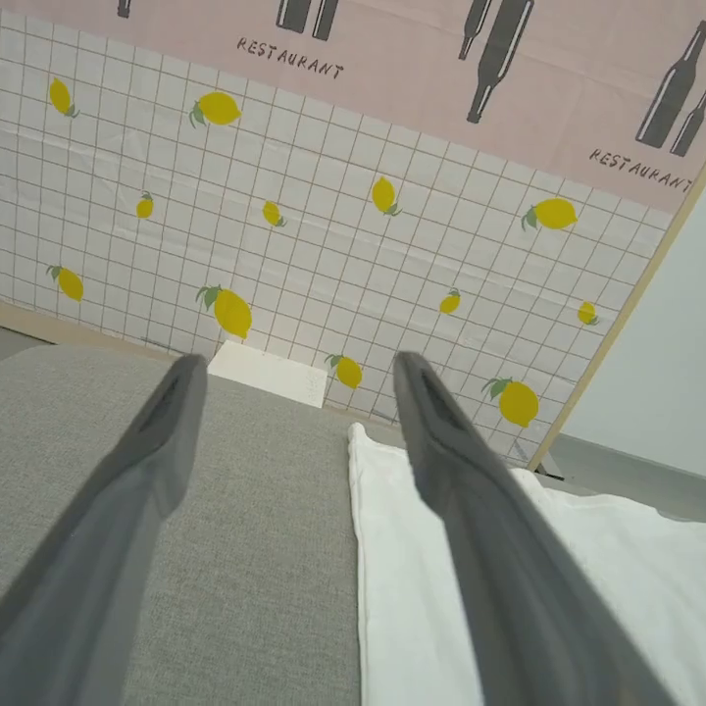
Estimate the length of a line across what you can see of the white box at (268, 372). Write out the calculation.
Physical size ~ 22.3 cm
Edge pixels: (214, 355), (324, 390)
Size in the image = sqrt((324 - 214)**2 + (390 - 355)**2) = 115 px
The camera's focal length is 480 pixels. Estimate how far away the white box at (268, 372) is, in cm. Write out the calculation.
Distance = focal length * physical size / size in the image = 480 * 22.3 / 115 = 93.1 cm
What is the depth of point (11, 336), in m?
1.08
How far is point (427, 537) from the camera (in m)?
0.33
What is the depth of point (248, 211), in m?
0.89
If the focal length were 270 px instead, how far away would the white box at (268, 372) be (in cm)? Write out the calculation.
Distance = focal length * physical size / size in the image = 270 * 22.3 / 115 = 52.4 cm
